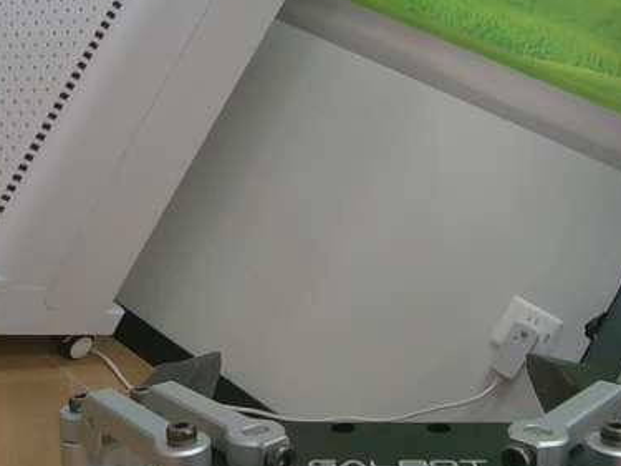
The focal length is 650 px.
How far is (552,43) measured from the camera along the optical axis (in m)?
1.082

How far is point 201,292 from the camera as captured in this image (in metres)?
1.227

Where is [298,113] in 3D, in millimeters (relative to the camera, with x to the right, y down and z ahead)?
(-21, -224, 1217)

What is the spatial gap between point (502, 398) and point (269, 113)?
0.659 meters

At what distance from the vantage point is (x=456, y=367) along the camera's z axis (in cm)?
105.5

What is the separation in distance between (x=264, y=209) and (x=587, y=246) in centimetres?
56.5

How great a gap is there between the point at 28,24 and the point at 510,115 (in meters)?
0.745

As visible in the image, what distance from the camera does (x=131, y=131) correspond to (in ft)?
2.862

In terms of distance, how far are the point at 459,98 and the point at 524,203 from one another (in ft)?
0.712

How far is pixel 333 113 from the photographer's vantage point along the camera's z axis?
3.917 ft

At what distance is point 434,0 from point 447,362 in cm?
64.4

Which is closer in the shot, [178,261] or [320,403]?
[320,403]

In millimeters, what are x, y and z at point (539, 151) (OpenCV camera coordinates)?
(381, -136, 1062)

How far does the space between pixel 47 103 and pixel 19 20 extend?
127 mm

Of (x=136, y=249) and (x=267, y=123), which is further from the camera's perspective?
(x=267, y=123)

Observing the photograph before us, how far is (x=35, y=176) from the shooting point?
0.787 m

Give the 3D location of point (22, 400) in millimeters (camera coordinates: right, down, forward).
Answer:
(-372, 216, 858)

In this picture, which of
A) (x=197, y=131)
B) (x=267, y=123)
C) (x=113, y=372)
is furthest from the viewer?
(x=267, y=123)

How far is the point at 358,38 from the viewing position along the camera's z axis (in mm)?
1200

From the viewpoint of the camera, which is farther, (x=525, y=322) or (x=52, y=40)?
(x=525, y=322)

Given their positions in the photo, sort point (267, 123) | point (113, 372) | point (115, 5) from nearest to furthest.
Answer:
point (115, 5), point (113, 372), point (267, 123)

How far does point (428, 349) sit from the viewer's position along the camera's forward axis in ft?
3.524

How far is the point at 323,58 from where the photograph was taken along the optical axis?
3.993 feet
